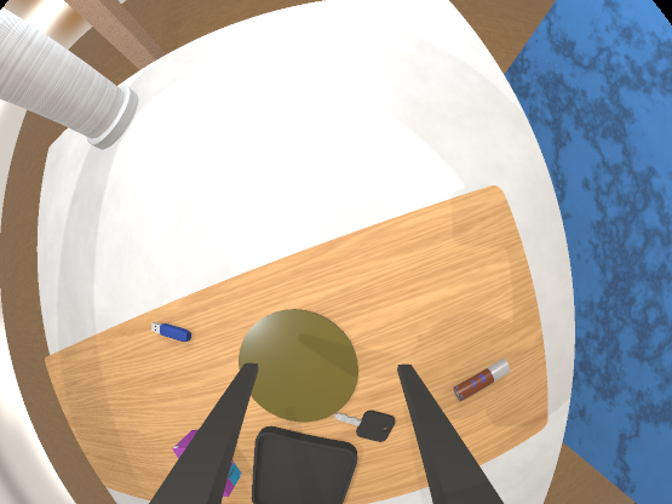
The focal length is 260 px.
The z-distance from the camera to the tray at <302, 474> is 17.7 centimeters.
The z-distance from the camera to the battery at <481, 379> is 16.7 centimeters.
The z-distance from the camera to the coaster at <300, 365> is 18.6 centimeters.
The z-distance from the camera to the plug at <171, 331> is 18.8 centimeters.
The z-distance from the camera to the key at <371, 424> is 17.9 centimeters.
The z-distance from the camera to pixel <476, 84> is 20.3 centimeters.
